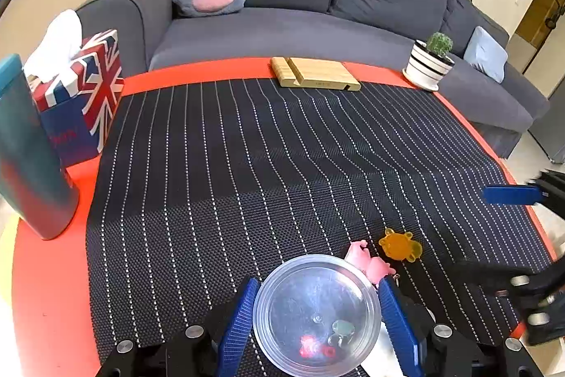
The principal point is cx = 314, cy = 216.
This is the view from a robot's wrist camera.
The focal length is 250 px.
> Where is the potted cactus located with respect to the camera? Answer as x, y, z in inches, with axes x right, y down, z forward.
8.7, -12.1, 15.4
